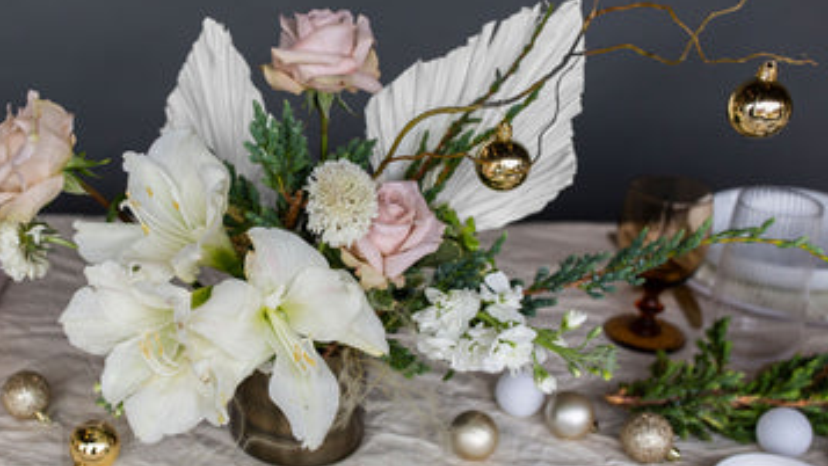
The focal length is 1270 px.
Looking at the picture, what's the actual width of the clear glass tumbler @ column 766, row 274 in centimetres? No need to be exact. About 7 centimetres across.
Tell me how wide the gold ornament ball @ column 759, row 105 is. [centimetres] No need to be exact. The gold ornament ball @ column 759, row 105: about 4 centimetres.
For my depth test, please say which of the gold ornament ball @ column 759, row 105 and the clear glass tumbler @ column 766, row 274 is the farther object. The farther one is the clear glass tumbler.
